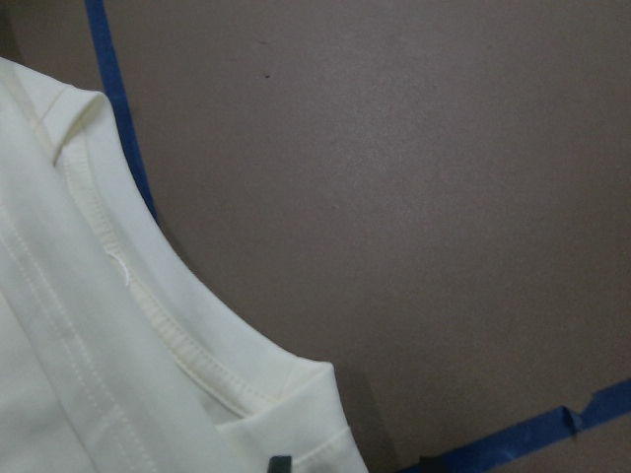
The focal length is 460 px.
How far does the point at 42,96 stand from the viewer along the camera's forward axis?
227mm

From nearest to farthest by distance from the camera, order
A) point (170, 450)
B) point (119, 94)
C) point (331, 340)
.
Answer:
point (170, 450)
point (331, 340)
point (119, 94)

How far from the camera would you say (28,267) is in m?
0.192

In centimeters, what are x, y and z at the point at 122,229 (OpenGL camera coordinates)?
(-8.5, 0.3, -20.1)

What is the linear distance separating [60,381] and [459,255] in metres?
0.163

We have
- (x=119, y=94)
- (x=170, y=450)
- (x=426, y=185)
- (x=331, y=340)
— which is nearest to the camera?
(x=170, y=450)

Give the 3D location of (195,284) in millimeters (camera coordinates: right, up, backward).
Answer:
(-50, -20, -188)

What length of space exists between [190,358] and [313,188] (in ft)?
0.285

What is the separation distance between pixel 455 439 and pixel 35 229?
0.190 meters

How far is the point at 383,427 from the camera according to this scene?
6.50 inches

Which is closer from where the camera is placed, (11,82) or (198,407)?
(198,407)

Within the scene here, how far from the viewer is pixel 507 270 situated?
182 millimetres

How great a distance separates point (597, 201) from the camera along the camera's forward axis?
0.190 m

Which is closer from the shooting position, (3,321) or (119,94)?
(3,321)

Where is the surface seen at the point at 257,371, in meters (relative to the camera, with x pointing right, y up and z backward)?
(-0.022, -0.052, -0.173)

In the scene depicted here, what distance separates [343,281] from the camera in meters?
0.186

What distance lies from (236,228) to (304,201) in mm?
32

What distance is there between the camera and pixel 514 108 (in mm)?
208

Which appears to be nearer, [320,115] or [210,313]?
[210,313]

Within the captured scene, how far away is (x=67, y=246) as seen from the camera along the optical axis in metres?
0.191

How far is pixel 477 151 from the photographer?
202mm

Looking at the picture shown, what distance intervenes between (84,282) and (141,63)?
0.120 meters
